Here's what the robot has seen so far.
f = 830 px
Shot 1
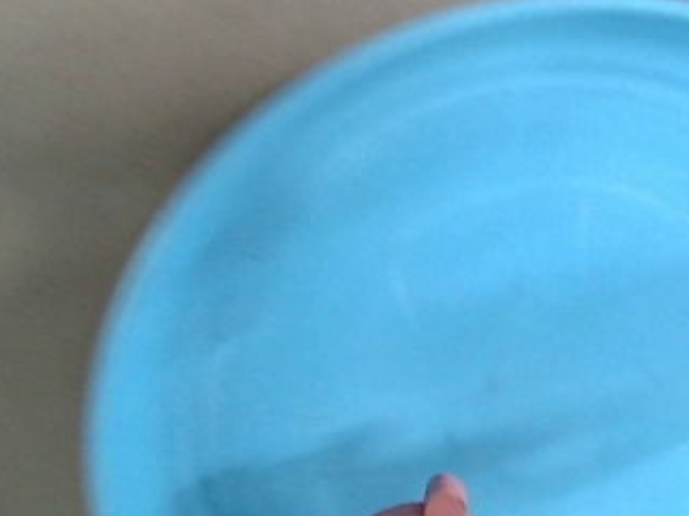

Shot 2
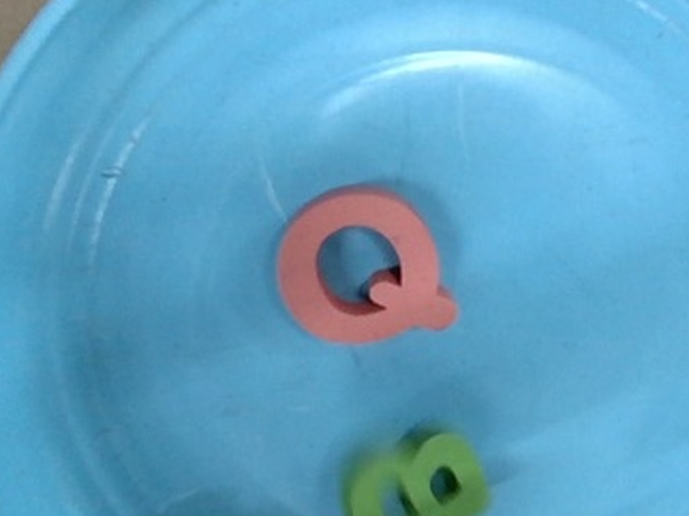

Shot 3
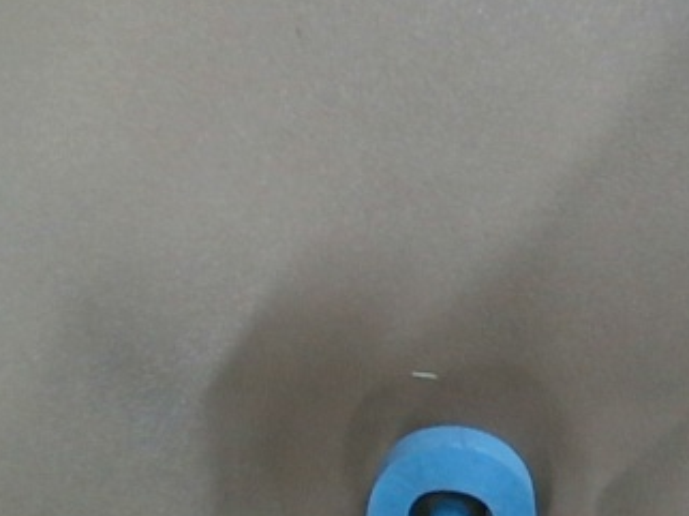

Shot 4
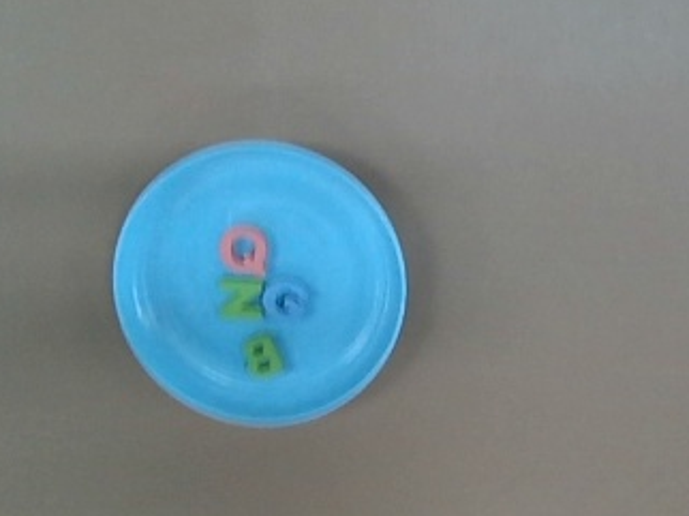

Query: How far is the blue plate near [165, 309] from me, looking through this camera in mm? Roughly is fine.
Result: 605
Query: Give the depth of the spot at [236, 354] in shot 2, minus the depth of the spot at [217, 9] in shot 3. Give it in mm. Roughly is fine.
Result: 31
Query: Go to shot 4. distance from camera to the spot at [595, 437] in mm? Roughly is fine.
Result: 600
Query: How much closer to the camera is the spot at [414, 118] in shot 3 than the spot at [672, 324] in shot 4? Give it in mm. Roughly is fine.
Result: 429
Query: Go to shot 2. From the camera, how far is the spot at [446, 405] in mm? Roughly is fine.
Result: 184
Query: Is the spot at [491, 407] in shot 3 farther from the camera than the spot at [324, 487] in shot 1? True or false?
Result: False
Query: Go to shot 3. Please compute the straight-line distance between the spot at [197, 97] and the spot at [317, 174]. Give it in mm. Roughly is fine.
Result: 25
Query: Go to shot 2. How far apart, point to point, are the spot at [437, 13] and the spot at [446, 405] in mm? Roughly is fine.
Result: 84
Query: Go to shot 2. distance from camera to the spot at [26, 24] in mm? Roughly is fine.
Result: 168
